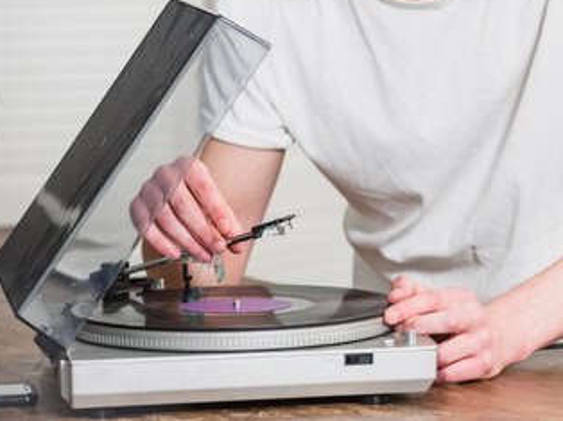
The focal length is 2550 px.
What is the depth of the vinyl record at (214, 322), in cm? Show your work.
Edge pixels: (86, 320), (382, 314)
Physical size ≈ 28.7 cm
Size in the image = √((382 - 86)² + (320 - 314)²) = 296 px
Distance = focal length × physical size / size in the image = 2550 × 28.7 / 296 = 247.2 cm
